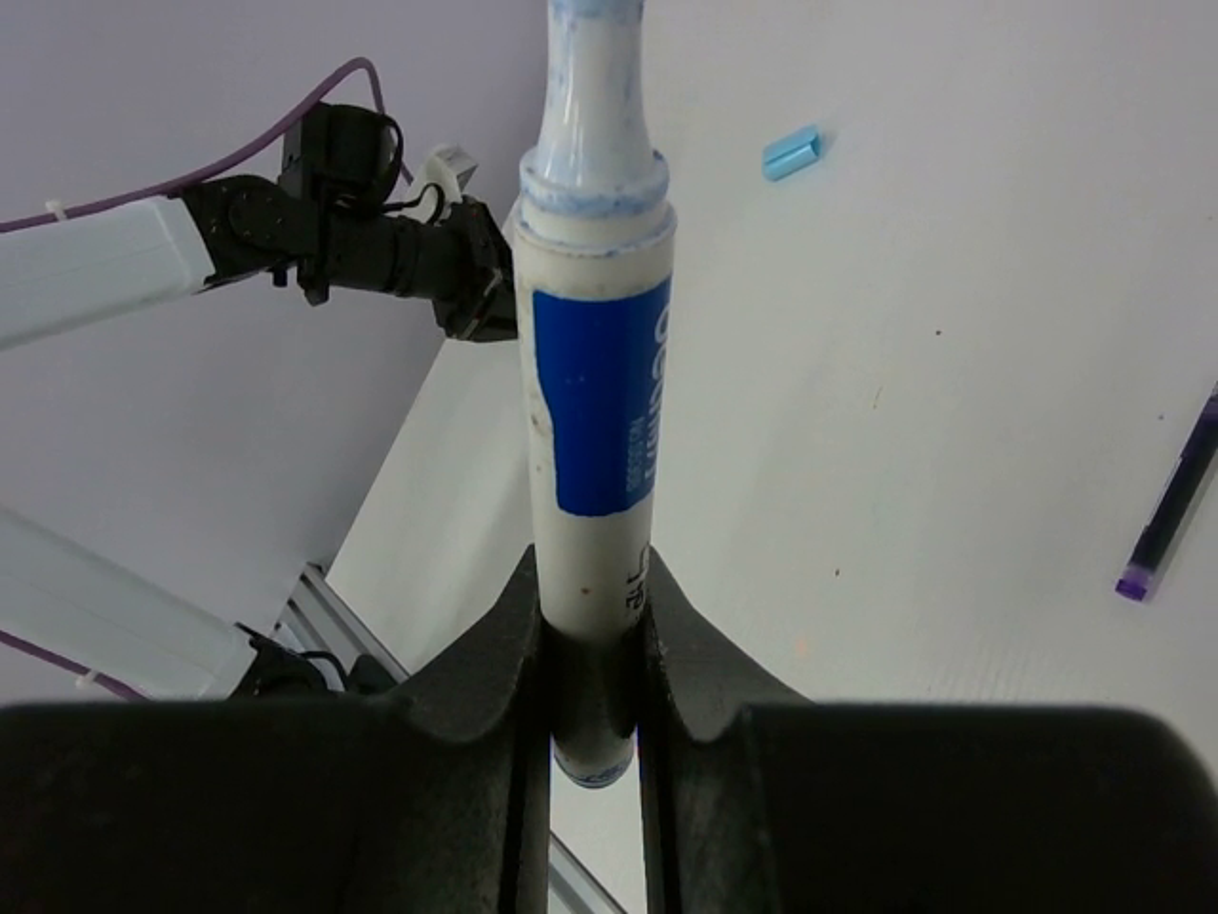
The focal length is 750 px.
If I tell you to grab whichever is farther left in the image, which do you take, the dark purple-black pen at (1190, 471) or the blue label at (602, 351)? the blue label
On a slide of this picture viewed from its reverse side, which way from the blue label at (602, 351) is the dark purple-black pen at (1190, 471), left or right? left
